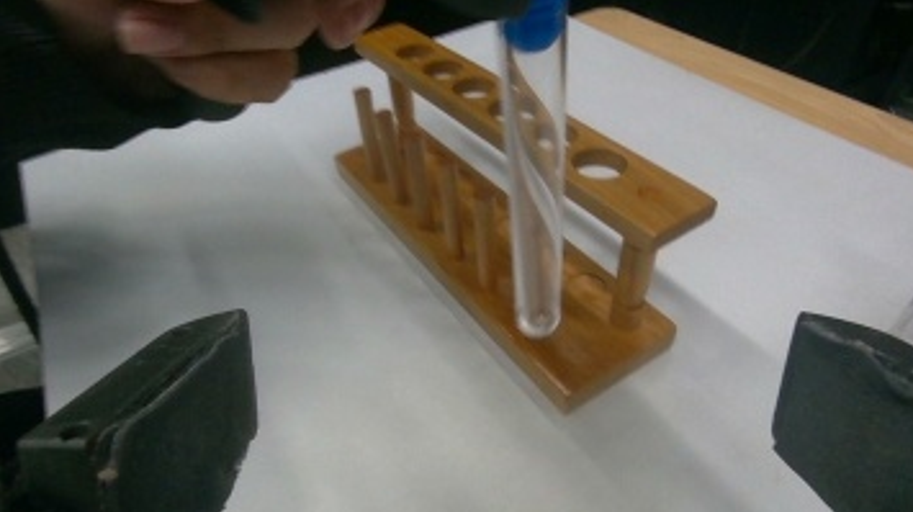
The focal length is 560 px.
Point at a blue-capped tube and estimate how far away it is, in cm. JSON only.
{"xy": [531, 32], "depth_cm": 11.1}
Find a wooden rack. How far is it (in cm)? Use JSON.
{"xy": [618, 335], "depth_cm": 25.7}
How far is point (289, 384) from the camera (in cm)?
26.8
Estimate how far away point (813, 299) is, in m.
0.284
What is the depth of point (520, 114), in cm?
12.4
